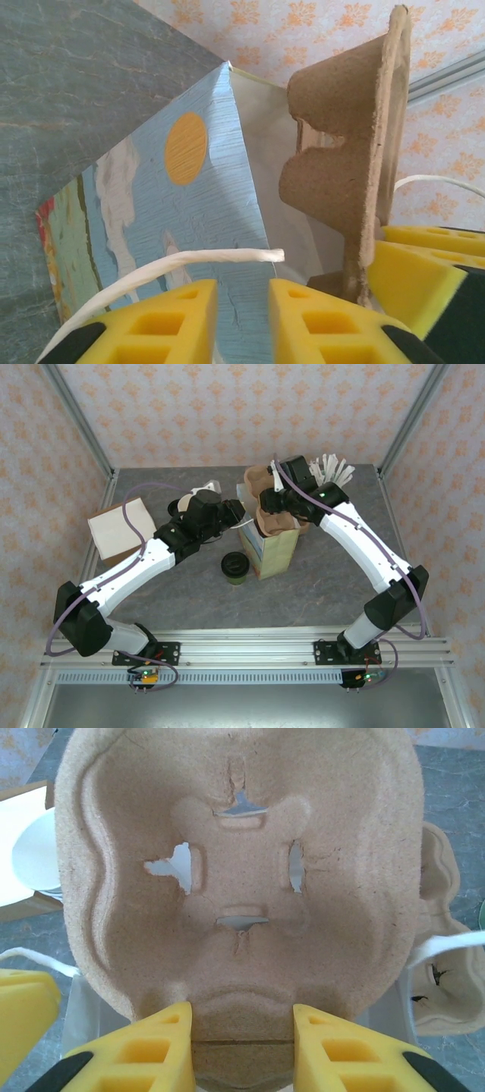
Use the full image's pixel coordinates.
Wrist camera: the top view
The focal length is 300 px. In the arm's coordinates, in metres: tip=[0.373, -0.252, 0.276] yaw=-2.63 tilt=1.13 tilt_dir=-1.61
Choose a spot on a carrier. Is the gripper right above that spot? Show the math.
Carrier: pixel (349, 167)
Going straight down, the gripper lands at: (22, 310)
Gap right in the picture: about 0.029 m
Gap up in the picture: about 0.045 m
Picture right, in the arm's axes = (cos(yaw), sin(yaw)) = (cos(-2.63), sin(-2.63)) = (-0.872, -0.490)
Picture up, in the arm's axes = (-sin(yaw), cos(yaw)) = (0.490, -0.872)
Move = gap right * picture right + gap up * picture up = 0.029 * (-0.872, -0.490) + 0.045 * (0.490, -0.872) = (-0.003, -0.053) m
New position = tip + move = (0.373, -0.252) + (-0.003, -0.053) = (0.370, -0.305) m
Length of the move = sqrt((-0.003)^2 + (-0.053)^2) = 0.053 m
Lined up (within 0.02 m)? 0.053 >= 0.02, so no
